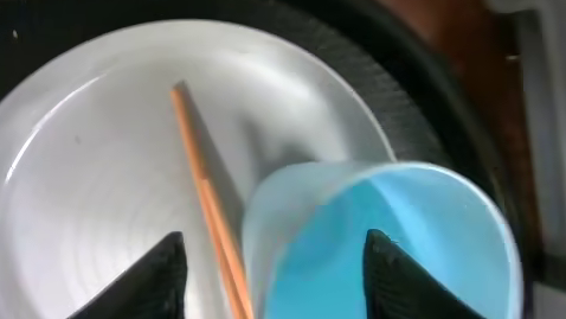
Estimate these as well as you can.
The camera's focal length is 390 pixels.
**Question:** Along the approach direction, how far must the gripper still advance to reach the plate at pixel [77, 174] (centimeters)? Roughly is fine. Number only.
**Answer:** 6

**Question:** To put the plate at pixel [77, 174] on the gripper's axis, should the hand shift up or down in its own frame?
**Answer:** down

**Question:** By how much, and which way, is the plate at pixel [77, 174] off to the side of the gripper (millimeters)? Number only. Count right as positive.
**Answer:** -84

